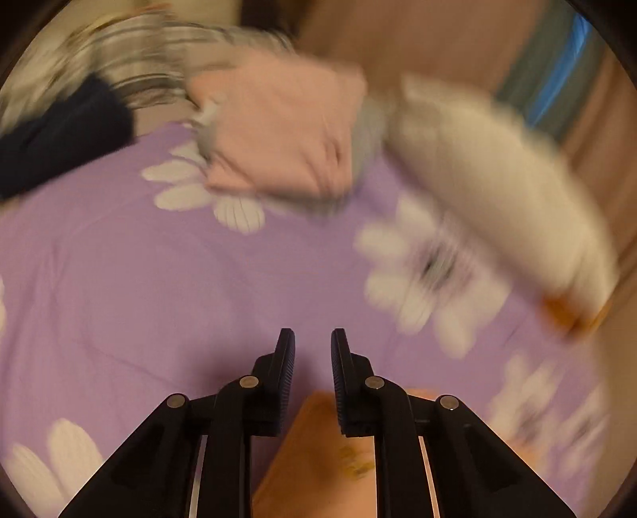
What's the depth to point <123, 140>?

Around 26.9 cm.

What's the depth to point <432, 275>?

Around 33.4 cm.

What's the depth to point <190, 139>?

Around 33.2 cm.

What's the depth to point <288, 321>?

Around 21.6 cm.

